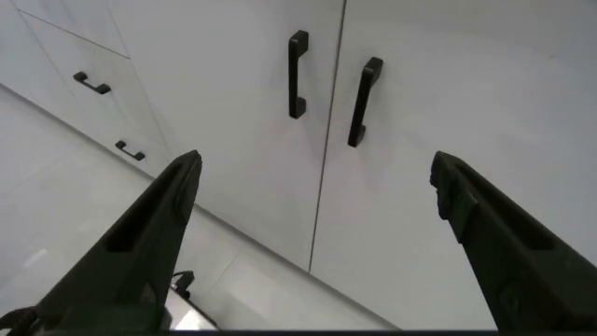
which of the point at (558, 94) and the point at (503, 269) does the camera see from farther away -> The point at (558, 94)
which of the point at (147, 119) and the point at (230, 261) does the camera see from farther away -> The point at (230, 261)
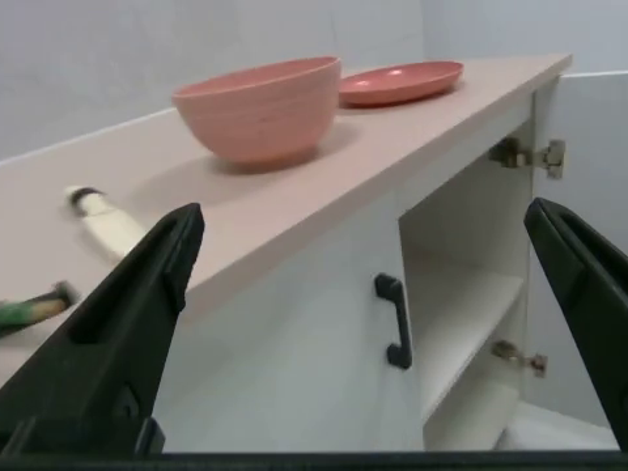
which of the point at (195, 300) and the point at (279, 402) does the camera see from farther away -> The point at (279, 402)
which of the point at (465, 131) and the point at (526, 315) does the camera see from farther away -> The point at (526, 315)
